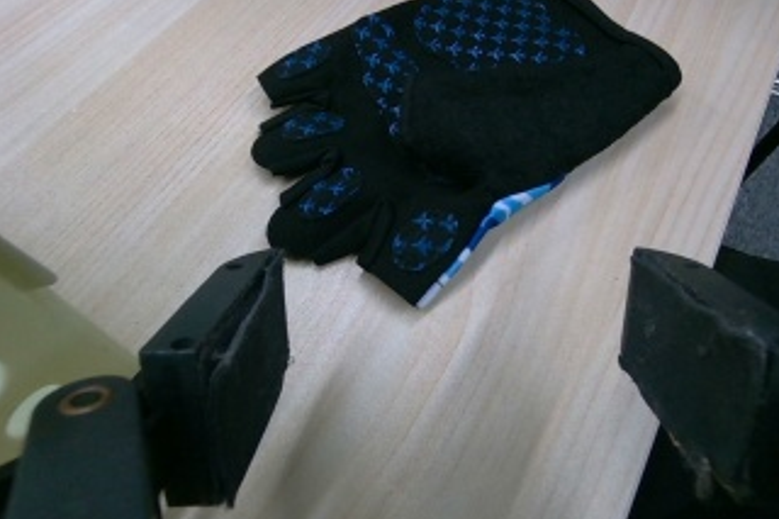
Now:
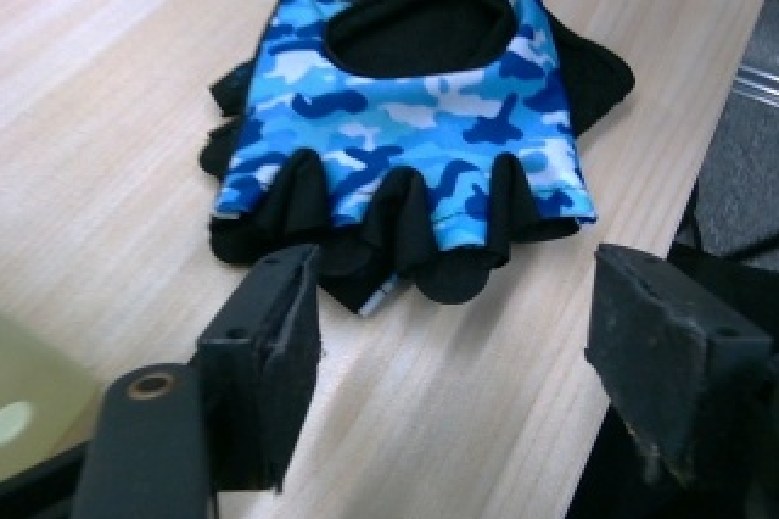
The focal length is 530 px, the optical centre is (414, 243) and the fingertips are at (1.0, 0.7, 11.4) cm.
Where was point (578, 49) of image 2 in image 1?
[626, 42]
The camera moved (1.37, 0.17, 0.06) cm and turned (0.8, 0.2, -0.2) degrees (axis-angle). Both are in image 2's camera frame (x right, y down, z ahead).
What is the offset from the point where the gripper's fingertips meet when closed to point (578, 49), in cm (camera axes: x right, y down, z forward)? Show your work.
Same point in image 1: (626, 42)
Lens distortion: small
With the camera's turn undone = (626, 42) rotated by (-0.8, -0.2, 0.2) degrees = (623, 51)
Shift in x = 623 - 578 = 45 px
Pixels from centre = 623 - 414 = 209 px
Depth = (focal length * move right - pixels from centre * move ahead) / shift = (530 * 1.37 - 209 * 0.06) / 45 = (726.1 - 12.54) / 45 = 713.56 / 45 = 15.9 cm
Right of the camera = (x - centre x) * depth / focal length = (578 - 414) * 15.9 / 530 = 4.9 cm
Down from the camera = (y - centre y) * depth / focal length = (49 - 243) * 15.9 / 530 = -5.8 cm
From the fingertips = (right, down, depth) - fingertips = (4.9, -5.8, 15.9) - (1.0, 0.7, 11.4) = (3.9, -6.5, 4.5) cm
Between the fingers? no
